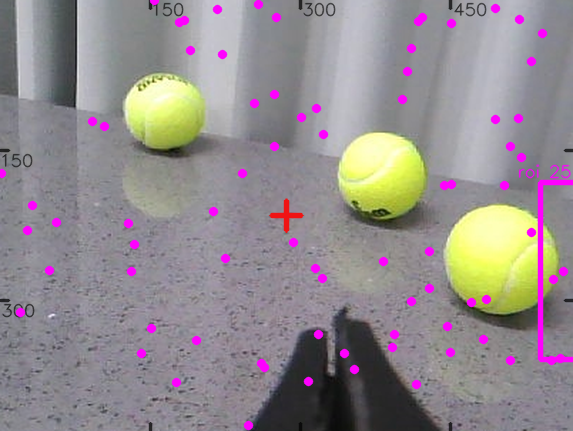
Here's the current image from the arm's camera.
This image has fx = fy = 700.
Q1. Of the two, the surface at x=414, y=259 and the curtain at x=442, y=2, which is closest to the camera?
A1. Closer: the surface at x=414, y=259

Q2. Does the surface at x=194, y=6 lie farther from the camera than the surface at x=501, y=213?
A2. Yes.

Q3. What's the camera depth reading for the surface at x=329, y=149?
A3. It's about 0.692 metres away.

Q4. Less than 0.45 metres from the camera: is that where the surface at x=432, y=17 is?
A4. No.

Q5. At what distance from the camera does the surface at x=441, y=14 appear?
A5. I'd estimate 0.635 metres.

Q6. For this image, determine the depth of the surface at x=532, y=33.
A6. The camera is 0.602 metres from the surface at x=532, y=33.

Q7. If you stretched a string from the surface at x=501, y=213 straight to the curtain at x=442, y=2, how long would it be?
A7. It's about 0.287 metres.

